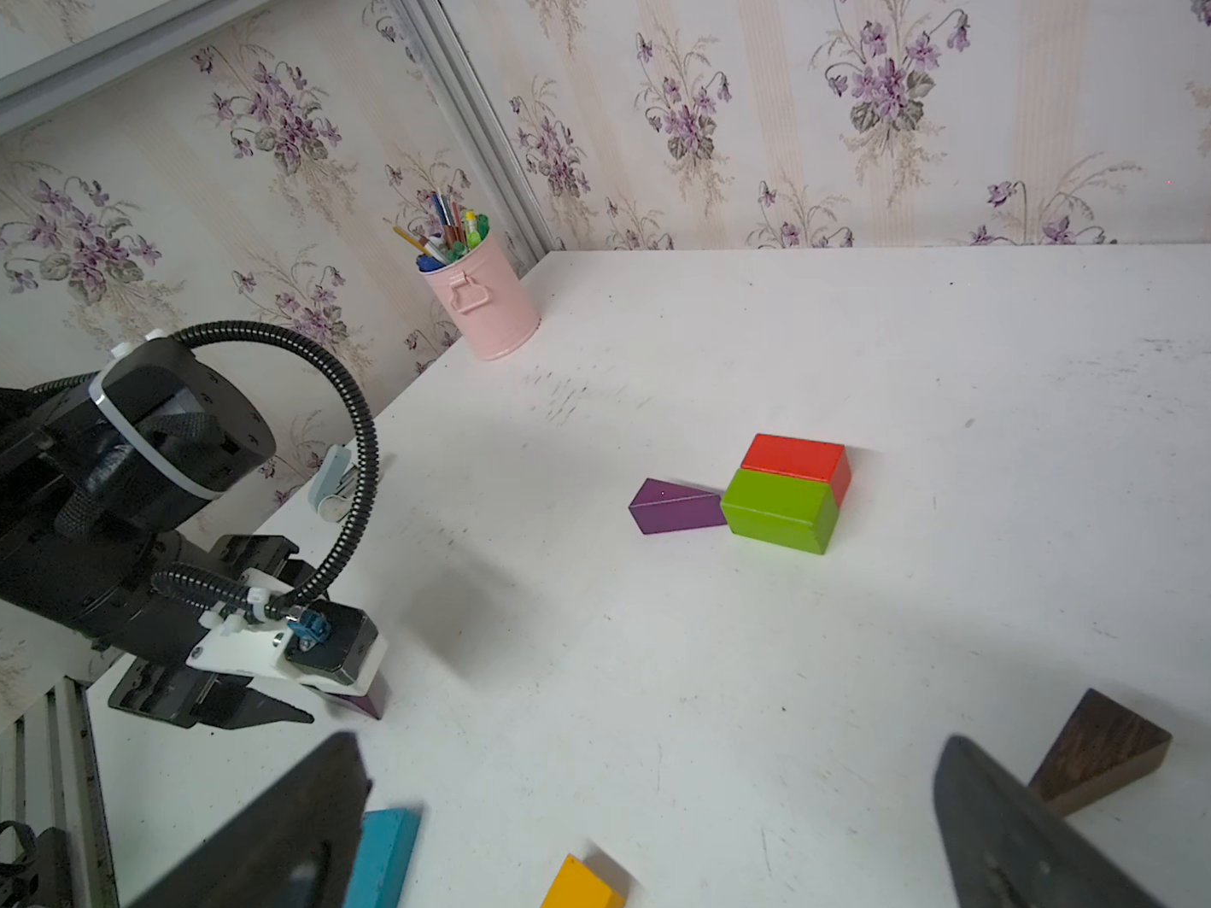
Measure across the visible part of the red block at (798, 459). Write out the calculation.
Real size ≈ 6.2 cm
Edges: (753, 442), (849, 478)
Size in the image = √((849 − 753)² + (478 − 442)²) = 103 px
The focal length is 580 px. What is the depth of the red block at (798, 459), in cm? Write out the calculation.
Depth = focal length × real size ÷ size in the image = 580 × 6.2 ÷ 103 = 34.9 cm
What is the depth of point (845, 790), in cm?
25.6
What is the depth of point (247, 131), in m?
0.625
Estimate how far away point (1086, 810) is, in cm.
22.0
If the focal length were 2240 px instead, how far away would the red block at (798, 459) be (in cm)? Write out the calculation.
Depth = focal length × real size ÷ size in the image = 2240 × 6.2 ÷ 103 = 134.8 cm
